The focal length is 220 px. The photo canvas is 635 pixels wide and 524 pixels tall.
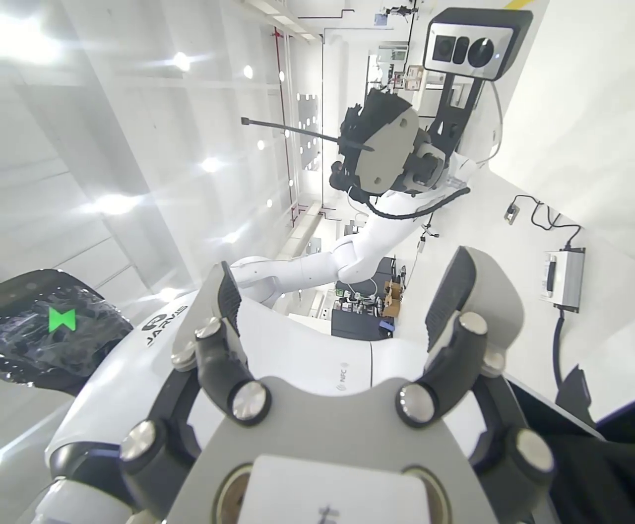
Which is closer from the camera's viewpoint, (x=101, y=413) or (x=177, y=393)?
(x=177, y=393)

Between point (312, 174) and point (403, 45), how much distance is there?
3983 millimetres

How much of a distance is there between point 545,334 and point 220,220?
5.751 m

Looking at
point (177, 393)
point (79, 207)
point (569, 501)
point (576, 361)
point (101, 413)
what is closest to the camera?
point (177, 393)

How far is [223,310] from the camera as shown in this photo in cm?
9.3

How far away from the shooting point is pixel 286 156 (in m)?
7.128

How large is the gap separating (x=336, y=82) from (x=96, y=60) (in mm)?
4915

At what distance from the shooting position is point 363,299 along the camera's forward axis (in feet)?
15.643

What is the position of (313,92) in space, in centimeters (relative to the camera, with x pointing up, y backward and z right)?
(446.4, -643.6, -67.8)

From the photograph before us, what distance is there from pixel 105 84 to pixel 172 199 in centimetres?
180.8

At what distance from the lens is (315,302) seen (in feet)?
20.459

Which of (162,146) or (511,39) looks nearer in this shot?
(511,39)

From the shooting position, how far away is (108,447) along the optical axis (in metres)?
0.251

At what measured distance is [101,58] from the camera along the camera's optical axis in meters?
3.118

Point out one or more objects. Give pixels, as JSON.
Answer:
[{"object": "zip tie", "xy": [273, 125]}]

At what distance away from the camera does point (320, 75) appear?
20.320 ft

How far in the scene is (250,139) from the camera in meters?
5.700

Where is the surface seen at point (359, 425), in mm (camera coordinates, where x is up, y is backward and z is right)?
(-42, -52, 5)
